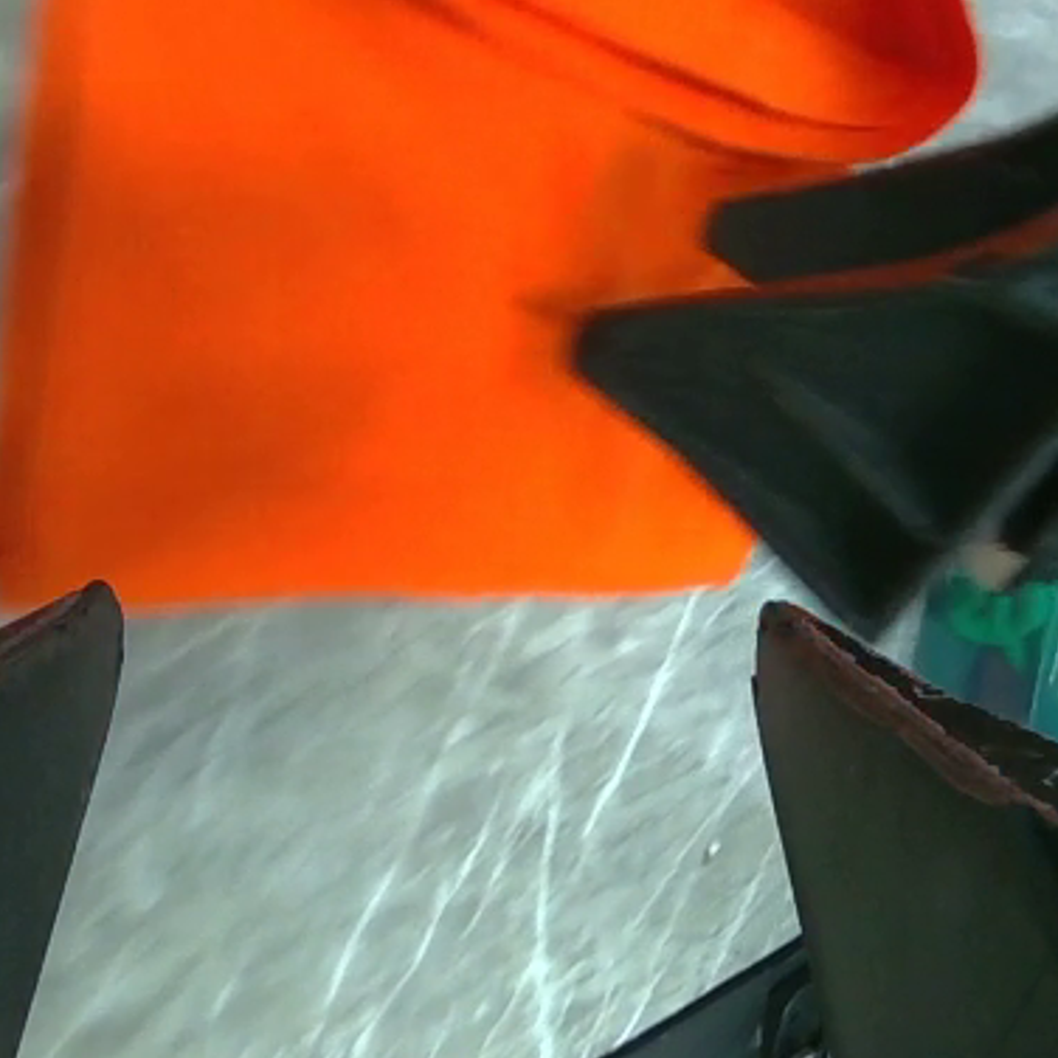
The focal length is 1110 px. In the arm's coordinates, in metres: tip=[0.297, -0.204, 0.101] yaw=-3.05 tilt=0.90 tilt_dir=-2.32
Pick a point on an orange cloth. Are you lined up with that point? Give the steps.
Orange cloth: pixel (403, 88)
Spot straight below the gripper: (163, 486)
Offset right in the picture ≈ 0.054 m
Offset up in the picture ≈ 0.069 m
Picture right, in the arm's axes = (cos(yaw), sin(yaw)) = (cos(-3.05), sin(-3.05)) = (-0.996, -0.091)
Picture up, in the arm's axes = (-sin(yaw), cos(yaw)) = (0.091, -0.996)
Move = offset right × picture right + offset up × picture up = 0.054 × (-0.996, -0.091) + 0.069 × (0.091, -0.996) = (-0.048, -0.074) m
New position = tip + move = (0.297, -0.204) + (-0.048, -0.074) = (0.249, -0.278) m
Distance to move = √((-0.048)² + (-0.074)²) = 0.088 m
Lined up (within 0.02 m)? 0.088 ≥ 0.02, so no
